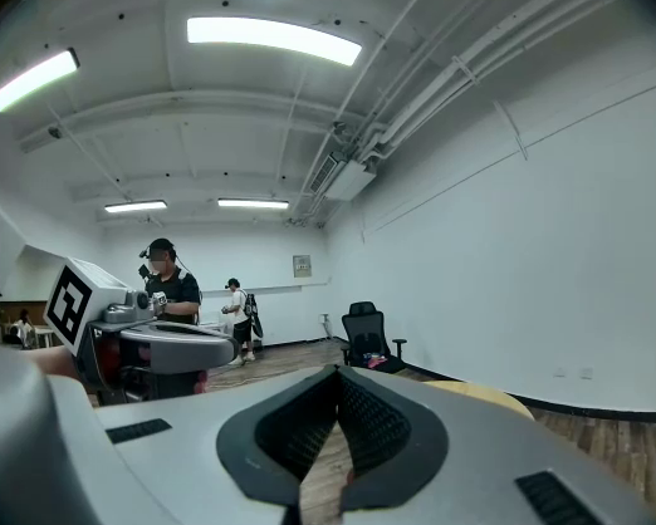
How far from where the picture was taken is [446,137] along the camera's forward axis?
1.743m

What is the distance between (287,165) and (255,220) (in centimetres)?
161.6

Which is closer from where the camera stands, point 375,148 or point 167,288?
point 167,288

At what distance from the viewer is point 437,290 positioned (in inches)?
77.01

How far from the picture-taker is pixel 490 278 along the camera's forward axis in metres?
1.391

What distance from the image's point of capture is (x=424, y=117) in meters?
1.510

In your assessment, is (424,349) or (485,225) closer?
(485,225)

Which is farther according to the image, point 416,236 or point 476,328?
point 416,236

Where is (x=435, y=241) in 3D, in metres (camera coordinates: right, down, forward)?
(1.232, -0.253, 1.999)

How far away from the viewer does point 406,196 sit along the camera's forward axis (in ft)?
7.904

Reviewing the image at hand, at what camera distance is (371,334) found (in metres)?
2.126

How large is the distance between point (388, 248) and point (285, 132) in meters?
2.201

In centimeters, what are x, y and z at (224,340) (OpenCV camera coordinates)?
(-9.8, 7.2, 15.8)

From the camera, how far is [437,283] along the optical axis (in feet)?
6.425

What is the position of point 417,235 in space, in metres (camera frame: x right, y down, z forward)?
(1.129, -0.352, 2.246)

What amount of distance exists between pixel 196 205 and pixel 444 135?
4.550 meters

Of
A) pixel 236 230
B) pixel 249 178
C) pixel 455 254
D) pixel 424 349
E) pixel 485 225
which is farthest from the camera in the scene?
pixel 236 230

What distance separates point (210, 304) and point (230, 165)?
3002 mm

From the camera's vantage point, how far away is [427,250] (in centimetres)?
210.6

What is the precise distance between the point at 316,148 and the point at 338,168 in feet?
2.161

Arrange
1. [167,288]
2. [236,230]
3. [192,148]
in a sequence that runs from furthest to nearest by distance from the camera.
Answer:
[236,230]
[192,148]
[167,288]

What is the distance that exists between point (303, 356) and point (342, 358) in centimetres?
81.5

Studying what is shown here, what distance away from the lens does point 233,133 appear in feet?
7.712
